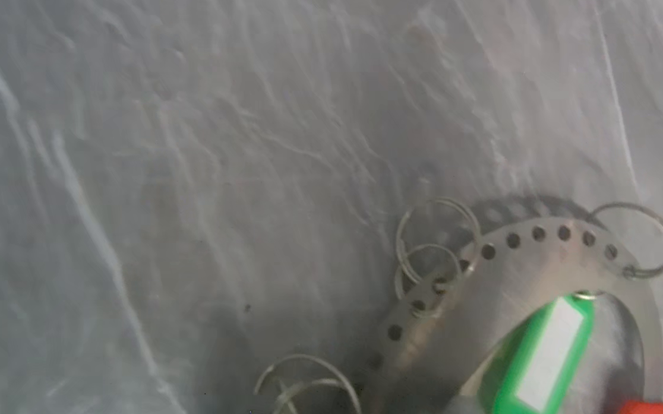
Input: Does point (67, 378) or point (632, 185) sit farther from the camera? Reply in plain English.
Output: Of point (67, 378) and point (632, 185), the more distant from the viewpoint is point (632, 185).
Input: What's the depth of point (185, 114) in this frame? Reply in plain English.
Output: The range from the camera to point (185, 114) is 0.11 meters.
Input: How far is point (283, 331) from me, looking through this camera? Reply in plain English.
Output: The scene depth at point (283, 331) is 0.11 meters.
Input: How far would I have to move to get from point (632, 185) to point (368, 68) in a straight line? Reply in plain English.
Output: The direct distance between point (632, 185) and point (368, 68) works out to 0.09 meters.
Input: Tell me the distance from the viewpoint to point (196, 183). Reply in plain English.
Output: By my estimate, point (196, 183) is 0.11 meters from the camera.
